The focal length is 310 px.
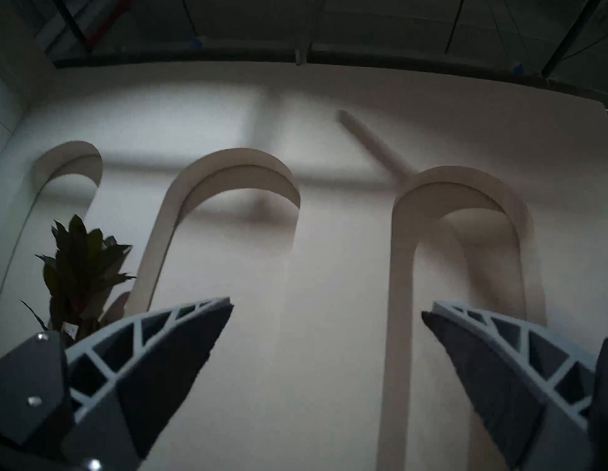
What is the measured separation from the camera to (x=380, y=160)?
1.70 m

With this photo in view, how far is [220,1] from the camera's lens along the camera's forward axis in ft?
10.98

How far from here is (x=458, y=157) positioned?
165.8 cm

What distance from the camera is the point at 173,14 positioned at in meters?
3.59

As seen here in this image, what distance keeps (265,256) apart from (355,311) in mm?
624

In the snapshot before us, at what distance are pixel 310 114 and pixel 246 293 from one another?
3.812ft

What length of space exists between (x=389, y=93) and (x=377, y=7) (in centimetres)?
215.2

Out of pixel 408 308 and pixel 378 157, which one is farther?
pixel 378 157

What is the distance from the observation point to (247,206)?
6.207 feet

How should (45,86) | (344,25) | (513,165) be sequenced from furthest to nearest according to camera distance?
(344,25) → (45,86) → (513,165)

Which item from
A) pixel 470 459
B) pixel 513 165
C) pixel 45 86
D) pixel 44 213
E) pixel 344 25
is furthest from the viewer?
pixel 344 25

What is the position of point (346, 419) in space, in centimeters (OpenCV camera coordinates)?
(17.2, 78.4, 124.5)

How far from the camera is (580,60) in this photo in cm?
278.0

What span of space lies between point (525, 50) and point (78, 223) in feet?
15.52

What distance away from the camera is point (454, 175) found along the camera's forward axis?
1.70m

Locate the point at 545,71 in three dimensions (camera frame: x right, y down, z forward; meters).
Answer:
(1.522, -1.038, 1.556)

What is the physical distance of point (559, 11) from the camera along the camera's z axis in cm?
255.8

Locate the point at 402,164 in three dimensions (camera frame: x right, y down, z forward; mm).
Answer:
(562, -400, 1674)

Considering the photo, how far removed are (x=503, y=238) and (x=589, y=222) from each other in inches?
19.72

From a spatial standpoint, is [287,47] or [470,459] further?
[287,47]

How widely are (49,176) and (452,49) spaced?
4.49 m

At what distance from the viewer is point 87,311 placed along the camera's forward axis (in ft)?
4.89

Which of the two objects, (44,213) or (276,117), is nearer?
(276,117)
